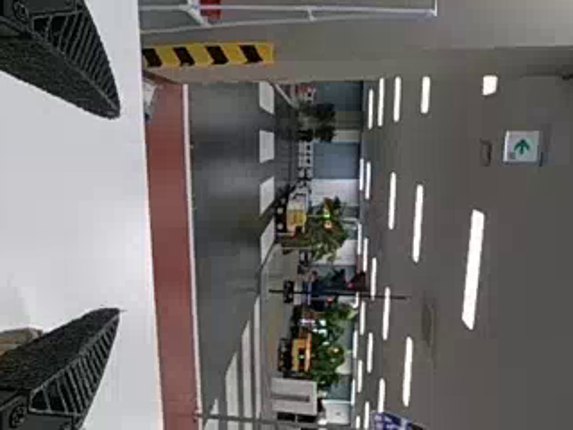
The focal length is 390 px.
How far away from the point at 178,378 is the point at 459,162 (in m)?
3.95

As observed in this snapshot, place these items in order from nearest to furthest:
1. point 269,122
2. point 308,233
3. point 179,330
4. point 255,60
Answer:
point 255,60, point 179,330, point 269,122, point 308,233

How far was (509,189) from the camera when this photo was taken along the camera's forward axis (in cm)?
353.6

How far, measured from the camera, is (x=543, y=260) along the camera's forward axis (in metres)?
2.98

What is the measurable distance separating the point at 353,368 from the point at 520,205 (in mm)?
7807

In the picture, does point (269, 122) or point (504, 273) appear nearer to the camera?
point (504, 273)

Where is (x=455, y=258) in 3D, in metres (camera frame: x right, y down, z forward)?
(2.109, 0.548, 4.915)

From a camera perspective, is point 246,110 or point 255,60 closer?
point 255,60

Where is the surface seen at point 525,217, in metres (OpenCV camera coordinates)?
(1.972, 0.022, 3.257)

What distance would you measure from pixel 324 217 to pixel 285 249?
1317 mm

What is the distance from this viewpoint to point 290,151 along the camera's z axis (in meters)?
10.56

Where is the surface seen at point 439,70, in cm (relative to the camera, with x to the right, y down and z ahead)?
(96.4, -91.1, 246.8)

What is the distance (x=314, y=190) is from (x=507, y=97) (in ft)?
25.04

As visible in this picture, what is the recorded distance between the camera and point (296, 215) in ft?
30.81

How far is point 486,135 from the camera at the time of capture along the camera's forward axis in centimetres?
402.4

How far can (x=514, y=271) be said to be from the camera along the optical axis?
3432mm

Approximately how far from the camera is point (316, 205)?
35.708ft

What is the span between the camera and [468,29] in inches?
76.81

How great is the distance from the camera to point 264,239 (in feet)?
24.10

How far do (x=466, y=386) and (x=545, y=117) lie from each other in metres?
3.12

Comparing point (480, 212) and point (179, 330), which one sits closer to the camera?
point (179, 330)

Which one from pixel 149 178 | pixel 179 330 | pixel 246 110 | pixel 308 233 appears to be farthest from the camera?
pixel 308 233

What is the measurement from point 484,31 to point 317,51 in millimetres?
826
